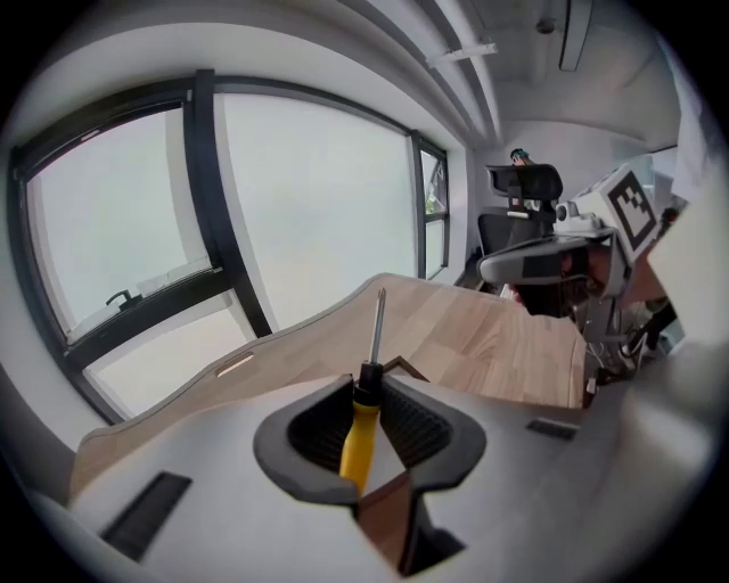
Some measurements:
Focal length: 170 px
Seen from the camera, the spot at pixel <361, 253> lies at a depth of 49.5 inches.
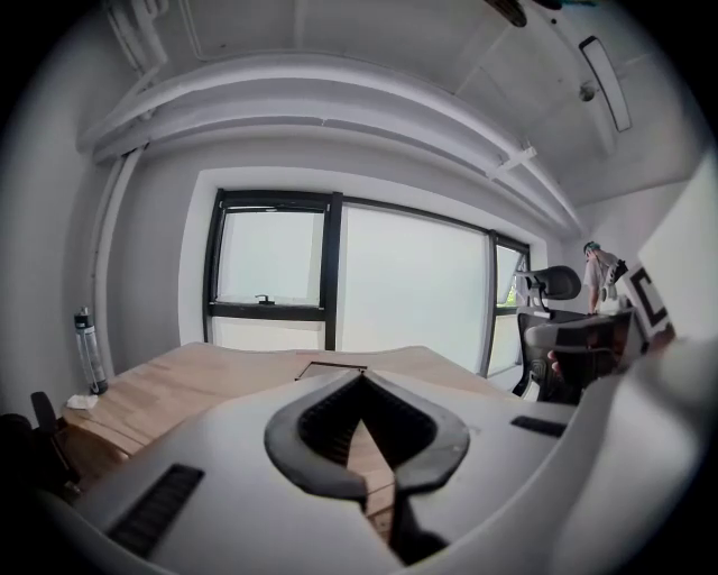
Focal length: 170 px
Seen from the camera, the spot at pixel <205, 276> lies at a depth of 38.0 inches.
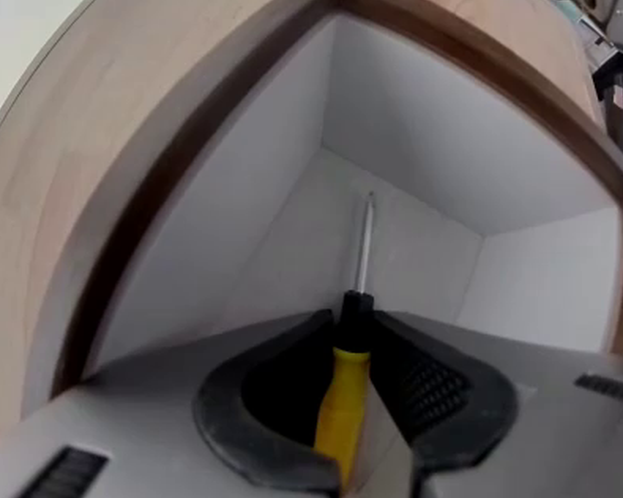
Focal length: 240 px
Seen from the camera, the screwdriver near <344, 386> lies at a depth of 4.4 inches.
